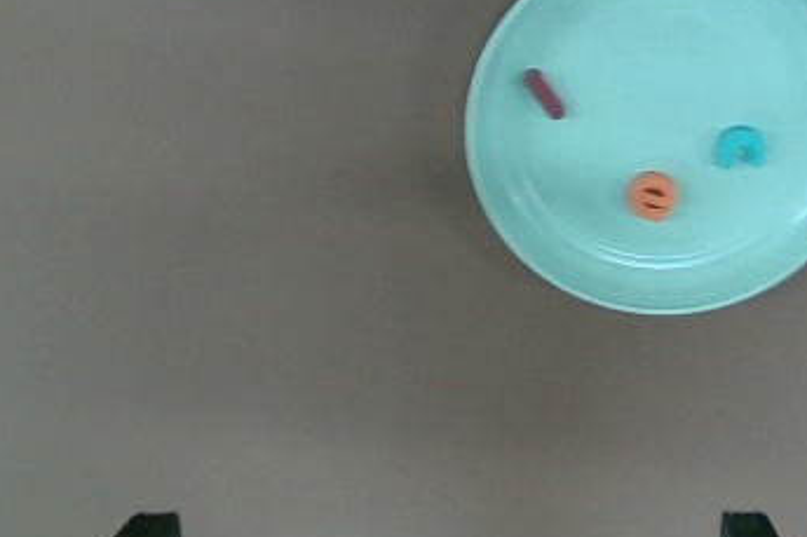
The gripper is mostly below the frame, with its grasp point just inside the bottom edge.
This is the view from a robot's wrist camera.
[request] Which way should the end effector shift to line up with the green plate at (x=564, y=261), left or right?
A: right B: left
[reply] A
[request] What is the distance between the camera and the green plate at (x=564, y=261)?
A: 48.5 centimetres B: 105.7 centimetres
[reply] A
